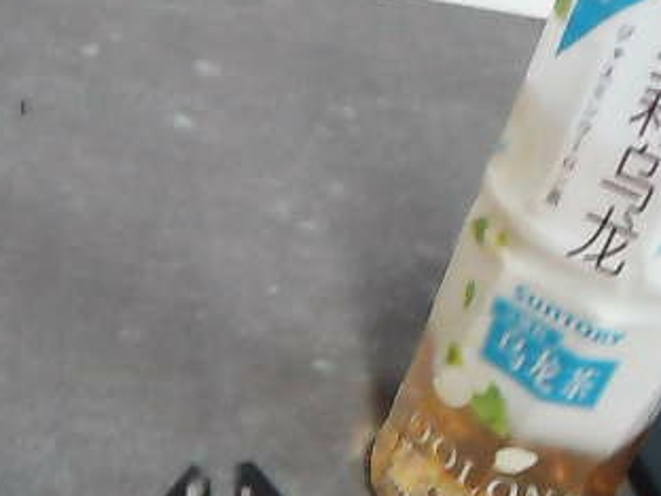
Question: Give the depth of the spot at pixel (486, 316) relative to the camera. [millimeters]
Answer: 243 mm.

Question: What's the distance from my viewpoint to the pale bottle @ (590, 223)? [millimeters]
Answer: 218 mm.

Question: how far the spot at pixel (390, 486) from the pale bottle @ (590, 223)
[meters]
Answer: 0.106 m.

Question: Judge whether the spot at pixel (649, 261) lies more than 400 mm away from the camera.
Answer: No.

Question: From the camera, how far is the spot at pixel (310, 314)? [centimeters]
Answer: 36.2 cm.

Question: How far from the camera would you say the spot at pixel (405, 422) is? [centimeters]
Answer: 27.7 cm.

